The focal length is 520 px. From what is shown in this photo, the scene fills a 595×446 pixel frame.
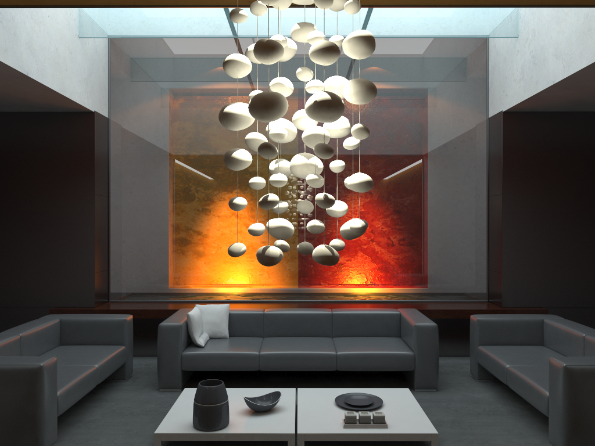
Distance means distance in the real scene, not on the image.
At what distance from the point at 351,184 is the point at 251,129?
15.9 feet

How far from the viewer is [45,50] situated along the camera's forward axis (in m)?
5.09

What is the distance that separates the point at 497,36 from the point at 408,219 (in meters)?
2.40

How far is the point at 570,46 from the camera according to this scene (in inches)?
186

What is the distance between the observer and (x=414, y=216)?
6.77m

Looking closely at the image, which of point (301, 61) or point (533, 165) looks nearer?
point (533, 165)

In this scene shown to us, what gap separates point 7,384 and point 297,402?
216cm

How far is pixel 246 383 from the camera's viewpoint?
5.26 m

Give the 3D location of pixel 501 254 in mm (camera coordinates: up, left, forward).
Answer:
(-389, -2501, 6329)

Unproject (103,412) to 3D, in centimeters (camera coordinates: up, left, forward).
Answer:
(-164, 168, 445)

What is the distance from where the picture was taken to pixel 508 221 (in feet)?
20.6

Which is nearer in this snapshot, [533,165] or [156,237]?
[533,165]

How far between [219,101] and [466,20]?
3163mm

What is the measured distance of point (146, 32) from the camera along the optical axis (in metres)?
5.85

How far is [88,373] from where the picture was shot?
14.2 feet

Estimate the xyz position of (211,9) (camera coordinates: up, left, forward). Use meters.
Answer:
(2.42, 0.97, 5.85)

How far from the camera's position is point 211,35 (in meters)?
5.85

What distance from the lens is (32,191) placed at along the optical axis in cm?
629

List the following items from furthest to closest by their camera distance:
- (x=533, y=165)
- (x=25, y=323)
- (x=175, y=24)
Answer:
(x=533, y=165) > (x=175, y=24) > (x=25, y=323)

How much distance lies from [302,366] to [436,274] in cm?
261

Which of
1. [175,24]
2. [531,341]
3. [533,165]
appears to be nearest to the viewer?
[531,341]

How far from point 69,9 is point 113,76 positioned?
122cm

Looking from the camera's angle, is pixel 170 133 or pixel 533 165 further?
pixel 170 133
